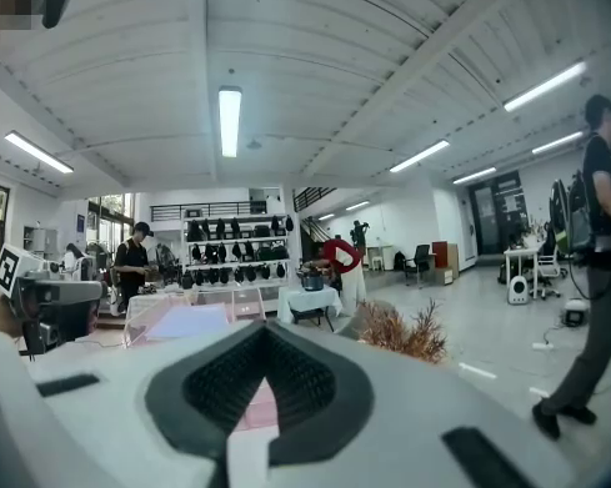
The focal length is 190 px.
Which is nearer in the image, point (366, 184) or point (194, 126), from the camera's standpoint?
point (194, 126)

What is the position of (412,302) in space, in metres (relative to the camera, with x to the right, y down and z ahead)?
(2.080, 1.123, 3.453)

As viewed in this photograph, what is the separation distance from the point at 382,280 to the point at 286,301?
12.256ft

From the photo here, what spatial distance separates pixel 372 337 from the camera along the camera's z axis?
39.4 cm

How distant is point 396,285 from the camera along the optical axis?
4833 mm

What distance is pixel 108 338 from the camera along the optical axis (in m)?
1.75

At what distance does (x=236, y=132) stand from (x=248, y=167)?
5.721ft

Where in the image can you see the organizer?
(191,317)

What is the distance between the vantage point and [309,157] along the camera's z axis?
3.46m

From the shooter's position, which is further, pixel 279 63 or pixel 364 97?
pixel 364 97

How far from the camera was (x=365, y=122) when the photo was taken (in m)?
2.22

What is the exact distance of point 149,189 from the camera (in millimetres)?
2947

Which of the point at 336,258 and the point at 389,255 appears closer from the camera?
the point at 336,258

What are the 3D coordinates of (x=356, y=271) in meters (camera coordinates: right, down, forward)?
(0.863, 0.462, 3.192)

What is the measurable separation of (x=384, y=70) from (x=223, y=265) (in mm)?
3560

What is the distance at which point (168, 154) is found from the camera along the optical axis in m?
2.35

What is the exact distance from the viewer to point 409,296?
12.585ft

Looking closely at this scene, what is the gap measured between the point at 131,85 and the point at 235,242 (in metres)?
2.70
